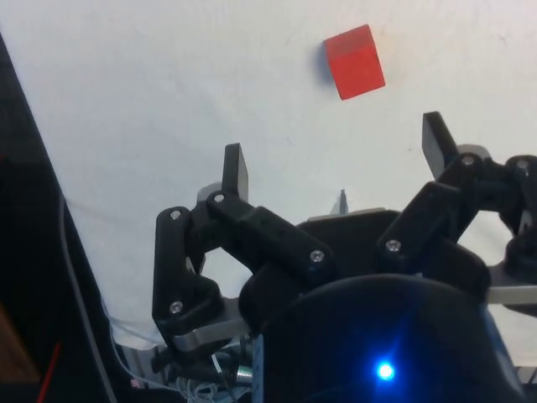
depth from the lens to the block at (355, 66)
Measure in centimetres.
51.6 centimetres
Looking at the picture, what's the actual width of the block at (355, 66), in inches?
1.9 inches
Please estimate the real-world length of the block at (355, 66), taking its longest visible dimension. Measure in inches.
2.7 inches
